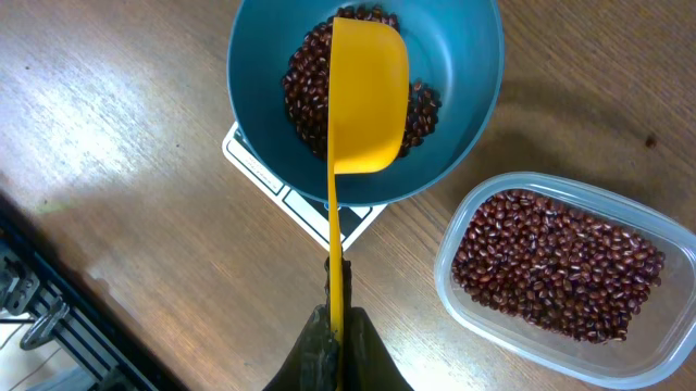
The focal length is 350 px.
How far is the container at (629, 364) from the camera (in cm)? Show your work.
Physical size: about 12.3 cm
Opposite edges: (542, 364), (607, 191)
Apparent size = sqrt((607 - 542)^2 + (364 - 191)^2) = 185 px
Depth = focal length * physical size / apparent size = 350 * 12.3 / 185 = 23.3 cm
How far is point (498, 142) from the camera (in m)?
0.291
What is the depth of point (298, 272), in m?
0.348
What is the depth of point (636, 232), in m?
0.244
